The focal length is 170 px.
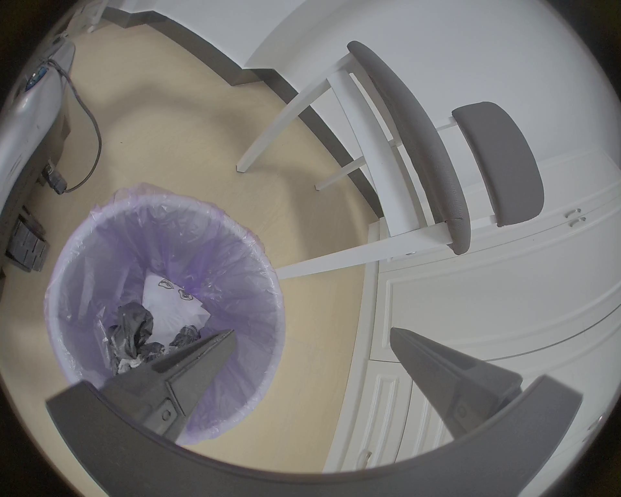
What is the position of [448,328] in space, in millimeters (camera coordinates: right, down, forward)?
(467, 268, 435)

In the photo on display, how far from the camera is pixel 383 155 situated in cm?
19.0

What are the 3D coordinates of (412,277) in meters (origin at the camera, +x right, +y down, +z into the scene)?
(0.434, 0.121, 0.641)

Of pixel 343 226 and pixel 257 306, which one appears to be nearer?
pixel 257 306

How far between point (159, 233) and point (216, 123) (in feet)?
1.692

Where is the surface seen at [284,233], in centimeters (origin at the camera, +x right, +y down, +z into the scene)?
(-8.5, -5.2, 54.9)

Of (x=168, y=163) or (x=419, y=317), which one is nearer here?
(x=168, y=163)

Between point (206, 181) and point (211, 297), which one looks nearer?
point (211, 297)

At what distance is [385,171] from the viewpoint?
19.3 cm

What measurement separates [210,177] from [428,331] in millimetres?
845

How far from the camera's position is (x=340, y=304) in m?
0.680

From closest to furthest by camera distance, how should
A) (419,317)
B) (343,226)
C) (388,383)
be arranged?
(388,383), (419,317), (343,226)

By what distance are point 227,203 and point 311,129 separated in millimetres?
743

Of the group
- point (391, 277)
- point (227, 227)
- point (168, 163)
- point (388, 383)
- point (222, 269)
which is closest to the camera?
point (227, 227)

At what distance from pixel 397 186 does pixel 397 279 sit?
61.2cm

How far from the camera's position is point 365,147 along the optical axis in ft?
0.663

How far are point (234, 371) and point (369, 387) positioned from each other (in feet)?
1.931

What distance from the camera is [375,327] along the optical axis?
2.066ft

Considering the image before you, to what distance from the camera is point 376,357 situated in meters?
0.552

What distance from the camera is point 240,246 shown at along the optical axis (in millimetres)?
179

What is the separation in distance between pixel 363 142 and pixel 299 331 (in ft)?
1.670

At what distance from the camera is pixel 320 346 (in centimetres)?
53.7

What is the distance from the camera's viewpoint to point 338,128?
809mm
